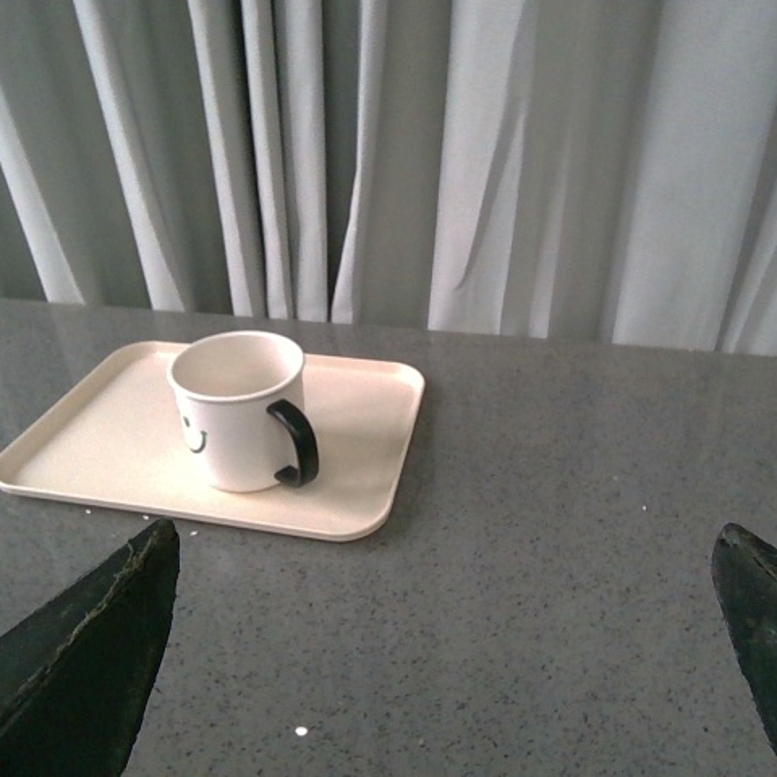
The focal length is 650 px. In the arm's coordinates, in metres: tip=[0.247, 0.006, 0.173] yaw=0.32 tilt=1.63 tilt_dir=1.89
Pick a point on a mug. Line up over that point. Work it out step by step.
Mug: at (237, 381)
Where the gripper would land: below the image
Offset right in the image ≈ -0.131 m
Offset up in the image ≈ 0.364 m
Image right, in the arm's axes = (cos(yaw), sin(yaw)) = (cos(0.32), sin(0.32)) = (0.949, 0.315)
Image up, in the arm's axes = (-sin(yaw), cos(yaw)) = (-0.315, 0.949)
Move = offset right × image right + offset up × image up = -0.131 × (0.949, 0.315) + 0.364 × (-0.315, 0.949) = (-0.239, 0.304) m
Target = tip + move = (0.247, 0.006) + (-0.239, 0.304) = (0.008, 0.310) m
Distance to move = √((-0.239)² + 0.304²) = 0.387 m
Lined up to begin with (within 0.02 m)? 0.387 ≥ 0.02, so no
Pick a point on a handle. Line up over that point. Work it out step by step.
Handle: at (298, 476)
Where the gripper would land: below the image
Offset right in the image ≈ -0.076 m
Offset up in the image ≈ 0.284 m
Image right, in the arm's axes = (cos(yaw), sin(yaw)) = (cos(0.32), sin(0.32)) = (0.949, 0.315)
Image up, in the arm's axes = (-sin(yaw), cos(yaw)) = (-0.315, 0.949)
Move = offset right × image right + offset up × image up = -0.076 × (0.949, 0.315) + 0.284 × (-0.315, 0.949) = (-0.162, 0.246) m
Target = tip + move = (0.247, 0.006) + (-0.162, 0.246) = (0.085, 0.252) m
Distance to move = √((-0.162)² + 0.246²) = 0.295 m
Lined up to begin with (within 0.02 m)? 0.295 ≥ 0.02, so no
